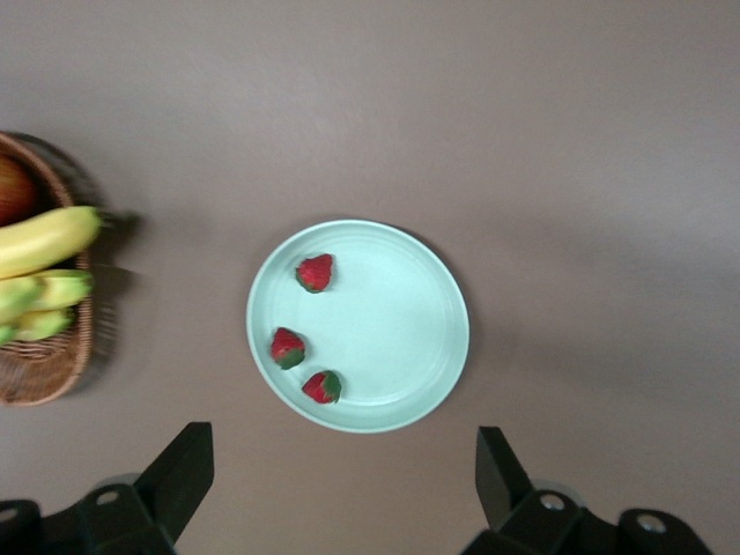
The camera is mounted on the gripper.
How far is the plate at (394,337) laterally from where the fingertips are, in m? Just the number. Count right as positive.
0.029
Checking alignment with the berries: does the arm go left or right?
left
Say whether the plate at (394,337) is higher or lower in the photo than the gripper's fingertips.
higher
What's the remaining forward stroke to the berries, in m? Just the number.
0.247
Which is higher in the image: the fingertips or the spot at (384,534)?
the fingertips
